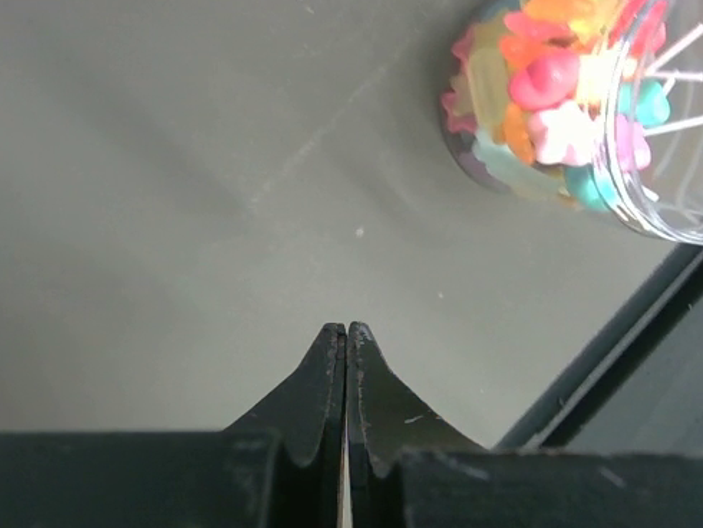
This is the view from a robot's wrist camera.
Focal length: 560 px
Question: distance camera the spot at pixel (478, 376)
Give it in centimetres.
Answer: about 27.9cm

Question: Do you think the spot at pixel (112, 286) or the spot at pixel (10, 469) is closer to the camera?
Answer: the spot at pixel (10, 469)

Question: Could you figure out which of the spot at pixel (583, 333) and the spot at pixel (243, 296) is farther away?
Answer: the spot at pixel (583, 333)

